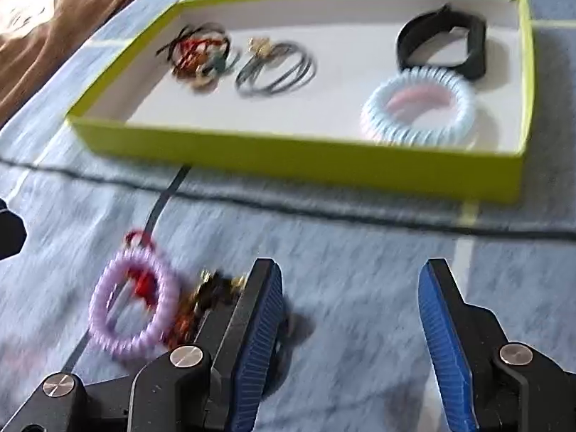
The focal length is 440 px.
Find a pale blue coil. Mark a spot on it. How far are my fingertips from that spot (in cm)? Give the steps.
Where the fingertips would meet: at (350, 284), depth ≈ 12.9 cm
Pale blue coil: at (379, 123), depth ≈ 20.6 cm
Forward = object depth - fingertip depth = 20.6 - 12.9 = 7.7 cm
Right of the fingertips ≈ 1.4 cm
Down from the fingertips ≈ -5.5 cm
Distance = √(forward² + right² + down²) = √(7.7² + 1.4² + (-5.5)²) = 9.6 cm
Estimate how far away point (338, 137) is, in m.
0.228
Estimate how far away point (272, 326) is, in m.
0.099
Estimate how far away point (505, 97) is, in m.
0.223
